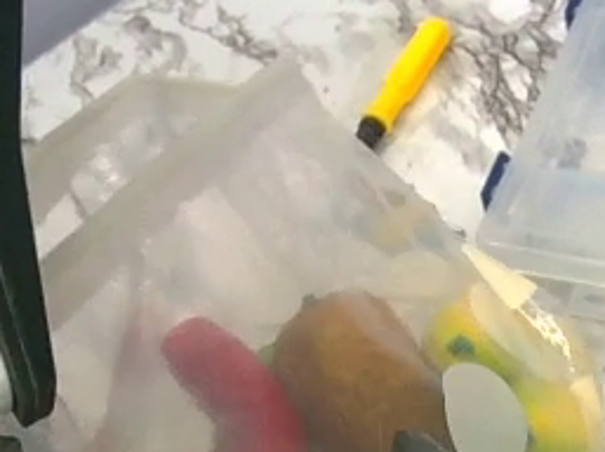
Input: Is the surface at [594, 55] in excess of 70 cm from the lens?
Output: no
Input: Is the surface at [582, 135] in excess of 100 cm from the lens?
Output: no
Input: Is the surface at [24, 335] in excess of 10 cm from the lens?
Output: yes
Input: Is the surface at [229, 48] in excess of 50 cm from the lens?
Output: yes
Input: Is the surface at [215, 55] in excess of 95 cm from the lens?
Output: no
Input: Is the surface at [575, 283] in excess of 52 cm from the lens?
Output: no
